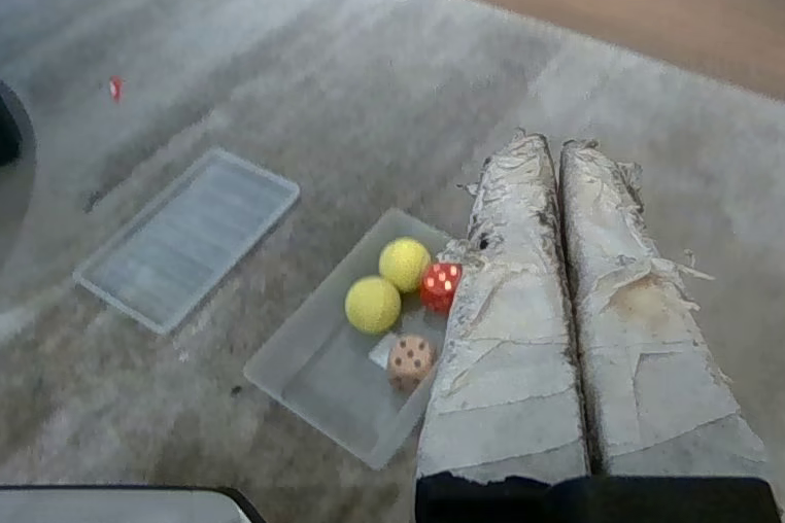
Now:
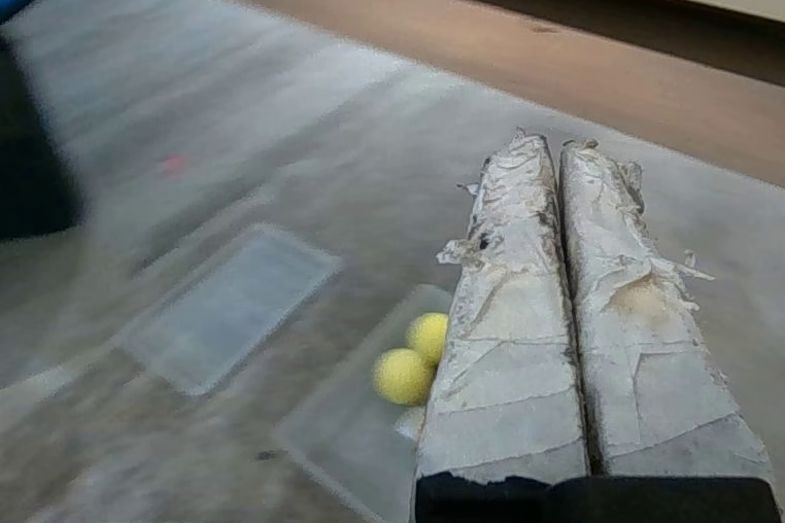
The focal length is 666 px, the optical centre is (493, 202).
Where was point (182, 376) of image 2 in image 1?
[147, 312]
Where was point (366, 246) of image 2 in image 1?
[330, 170]
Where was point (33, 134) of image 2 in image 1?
out of view
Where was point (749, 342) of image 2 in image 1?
[724, 256]
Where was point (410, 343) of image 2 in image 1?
[382, 271]
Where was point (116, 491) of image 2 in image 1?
[89, 432]
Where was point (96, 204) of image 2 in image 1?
[39, 134]
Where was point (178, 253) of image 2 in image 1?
[132, 184]
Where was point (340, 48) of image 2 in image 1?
out of view
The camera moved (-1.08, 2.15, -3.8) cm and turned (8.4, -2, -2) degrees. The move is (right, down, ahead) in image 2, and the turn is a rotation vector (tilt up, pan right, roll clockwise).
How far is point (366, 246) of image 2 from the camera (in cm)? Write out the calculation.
Match in image 1: (330, 170)
Lens distortion: small
With the camera's turn undone = (330, 170) rotated by (-8.4, 2, 2) degrees = (354, 262)
Shift in y = 262 - 246 = 16 px
Pixels from centre = 262 - 202 = 60 px
Depth = (focal length × move down - pixels from centre × move ahead) / shift = (666 × 2.15 - 60 × (-3.8)) / 16 = (1431.9 - (-228)) / 16 = 1659.9 / 16 = 103.7 cm
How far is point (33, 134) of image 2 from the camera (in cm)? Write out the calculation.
Match in image 1: out of view, so can't triangulate
Estimated depth ≈ 98.6 cm
